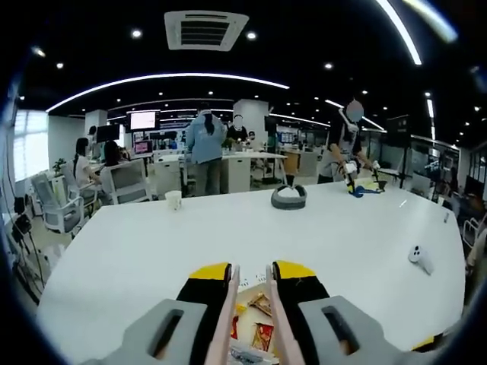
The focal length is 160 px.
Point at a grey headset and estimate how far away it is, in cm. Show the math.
Pixel: (289, 201)
Edges: (271, 197), (306, 197)
Apparent size = 306 - 271 = 35 px
Actual size ≈ 16.2 cm
Depth = focal length · actual size / apparent size = 160 · 16.2 / 35 = 74.1 cm
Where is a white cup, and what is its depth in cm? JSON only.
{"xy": [173, 199], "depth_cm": 62.1}
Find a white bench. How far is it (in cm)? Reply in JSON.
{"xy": [227, 236], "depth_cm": 49.6}
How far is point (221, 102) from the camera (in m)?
5.175
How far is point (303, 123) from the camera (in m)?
5.079
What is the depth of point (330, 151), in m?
1.273
